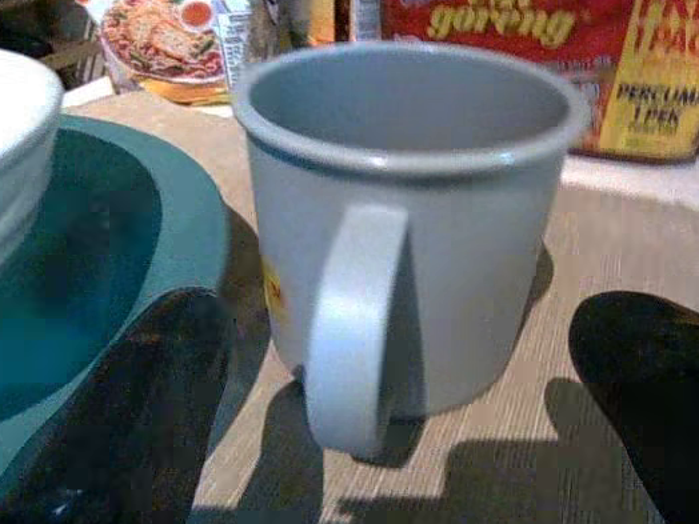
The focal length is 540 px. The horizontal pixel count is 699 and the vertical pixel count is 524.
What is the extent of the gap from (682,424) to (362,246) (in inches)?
2.20

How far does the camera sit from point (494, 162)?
0.099m

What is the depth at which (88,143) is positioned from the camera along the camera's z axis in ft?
0.690

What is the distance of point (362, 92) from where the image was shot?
160mm

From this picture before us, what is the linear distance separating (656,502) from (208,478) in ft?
0.311

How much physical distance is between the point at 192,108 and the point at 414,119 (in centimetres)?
21.2

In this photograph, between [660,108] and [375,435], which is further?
[660,108]

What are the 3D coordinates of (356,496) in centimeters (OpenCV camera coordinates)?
(0.2, 5.5, 12.5)

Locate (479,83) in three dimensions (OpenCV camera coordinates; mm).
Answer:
(37, -50, 152)

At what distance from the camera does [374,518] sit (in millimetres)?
121

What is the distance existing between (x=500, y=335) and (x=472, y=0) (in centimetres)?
19.0

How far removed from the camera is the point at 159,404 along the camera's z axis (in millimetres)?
69

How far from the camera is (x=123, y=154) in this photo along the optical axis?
0.202m

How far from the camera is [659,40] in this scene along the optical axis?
0.241 meters

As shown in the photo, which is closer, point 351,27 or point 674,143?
point 674,143

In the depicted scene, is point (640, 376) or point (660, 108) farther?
point (660, 108)

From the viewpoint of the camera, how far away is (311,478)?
0.129 m

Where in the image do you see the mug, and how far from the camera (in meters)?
(406, 222), 0.101 meters
